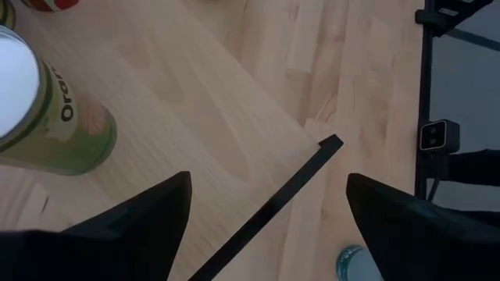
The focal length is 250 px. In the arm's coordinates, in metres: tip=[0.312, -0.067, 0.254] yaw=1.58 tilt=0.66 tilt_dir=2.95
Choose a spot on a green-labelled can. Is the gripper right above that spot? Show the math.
Green-labelled can: pixel (47, 117)
Going straight down, the gripper lands at: (243, 203)
Offset right in the image ≈ -0.113 m
Offset up in the image ≈ 0.036 m
Image right, in the arm's axes = (cos(yaw), sin(yaw)) = (cos(1.58), sin(1.58)) = (-0.009, 1.000)
Image up, in the arm's axes = (-sin(yaw), cos(yaw)) = (-1.000, -0.009)
Move = offset right × image right + offset up × image up = -0.113 × (-0.009, 1.000) + 0.036 × (-1.000, -0.009) = (-0.035, -0.113) m
New position = tip + move = (0.312, -0.067) + (-0.035, -0.113) = (0.277, -0.180) m
Length of the move = √((-0.035)² + (-0.113)²) = 0.118 m
Lined up (within 0.02 m)? 0.118 ≥ 0.02, so no
